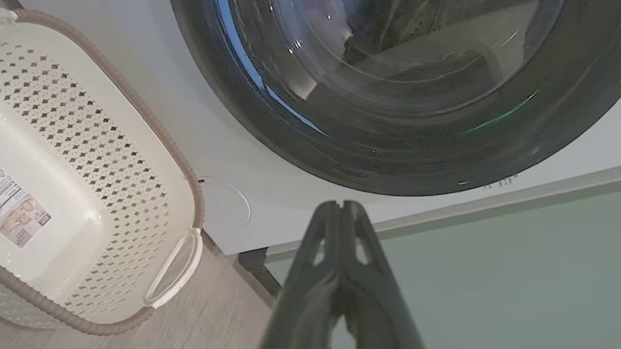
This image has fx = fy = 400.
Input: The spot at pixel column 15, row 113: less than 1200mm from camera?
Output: yes
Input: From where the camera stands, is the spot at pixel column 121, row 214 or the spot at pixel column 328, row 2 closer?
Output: the spot at pixel column 328, row 2
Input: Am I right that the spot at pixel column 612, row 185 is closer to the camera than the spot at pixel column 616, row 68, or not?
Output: no
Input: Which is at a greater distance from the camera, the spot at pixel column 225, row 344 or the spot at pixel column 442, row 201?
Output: the spot at pixel column 225, row 344
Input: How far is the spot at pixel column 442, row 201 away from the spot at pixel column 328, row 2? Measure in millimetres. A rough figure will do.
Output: around 294mm
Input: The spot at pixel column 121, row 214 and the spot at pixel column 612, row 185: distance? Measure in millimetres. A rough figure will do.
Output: around 639mm
